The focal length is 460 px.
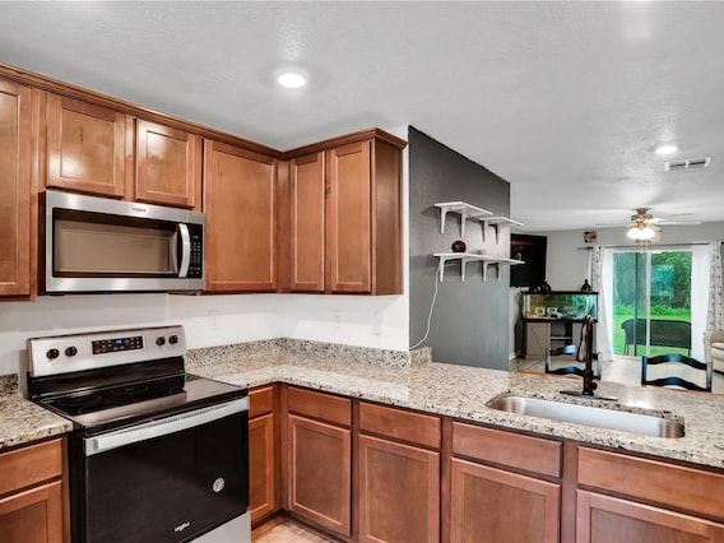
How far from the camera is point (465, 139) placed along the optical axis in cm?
308

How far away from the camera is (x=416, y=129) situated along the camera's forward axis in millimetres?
2882

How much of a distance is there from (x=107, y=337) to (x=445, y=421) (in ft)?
5.69

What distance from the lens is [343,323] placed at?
10.4ft

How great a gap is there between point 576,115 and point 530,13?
3.90 feet

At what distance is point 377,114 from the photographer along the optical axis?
2622 millimetres

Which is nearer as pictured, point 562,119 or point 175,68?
point 175,68

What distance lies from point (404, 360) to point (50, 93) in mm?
2236

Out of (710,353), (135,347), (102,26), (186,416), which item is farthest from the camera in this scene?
(710,353)

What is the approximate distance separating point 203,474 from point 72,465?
54 centimetres

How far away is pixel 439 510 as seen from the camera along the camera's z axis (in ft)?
6.77

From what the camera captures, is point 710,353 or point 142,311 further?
point 710,353

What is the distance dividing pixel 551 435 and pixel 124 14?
7.19ft

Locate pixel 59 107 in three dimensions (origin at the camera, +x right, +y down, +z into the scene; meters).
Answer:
(-1.33, -0.72, 2.02)

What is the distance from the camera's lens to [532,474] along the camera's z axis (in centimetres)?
182

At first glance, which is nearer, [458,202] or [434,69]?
[434,69]

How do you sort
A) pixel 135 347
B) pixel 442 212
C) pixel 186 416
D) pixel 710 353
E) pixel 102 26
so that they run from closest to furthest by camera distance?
pixel 102 26 < pixel 186 416 < pixel 135 347 < pixel 442 212 < pixel 710 353

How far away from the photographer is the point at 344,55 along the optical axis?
75.7 inches

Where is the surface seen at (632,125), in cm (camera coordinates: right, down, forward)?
(163, -88, 280)

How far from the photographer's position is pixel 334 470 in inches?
95.2

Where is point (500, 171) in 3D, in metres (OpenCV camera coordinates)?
(1.17, -0.84, 3.92)

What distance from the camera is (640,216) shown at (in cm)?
590

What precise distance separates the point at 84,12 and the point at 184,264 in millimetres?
1186
